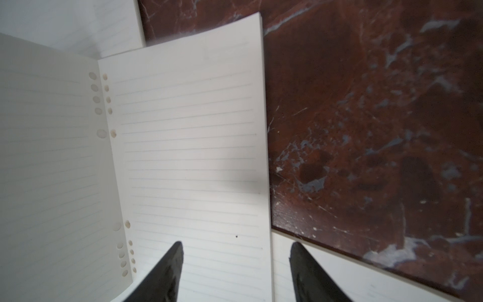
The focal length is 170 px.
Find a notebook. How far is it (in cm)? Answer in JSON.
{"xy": [134, 166], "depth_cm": 16.2}
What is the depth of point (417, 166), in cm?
9.9
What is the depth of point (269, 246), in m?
0.13
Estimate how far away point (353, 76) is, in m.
0.10
